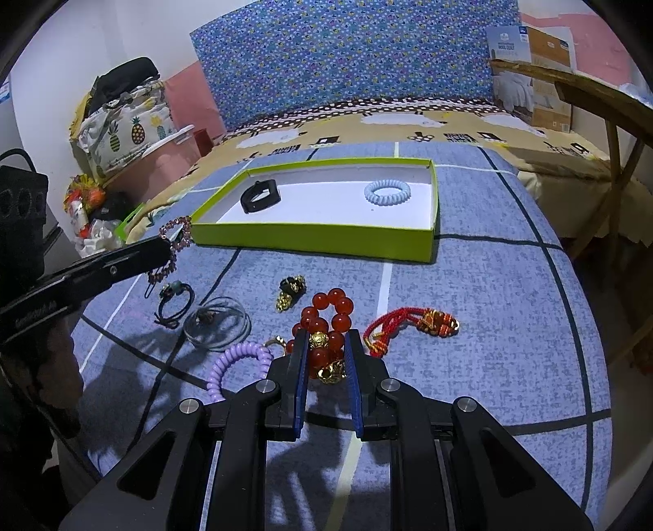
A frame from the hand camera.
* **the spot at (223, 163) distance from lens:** 79.6 centimetres.
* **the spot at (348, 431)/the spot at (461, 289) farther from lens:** The spot at (461, 289).
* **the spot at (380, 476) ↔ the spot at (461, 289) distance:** 13.7 centimetres.
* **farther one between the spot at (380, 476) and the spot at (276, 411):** The spot at (380, 476).
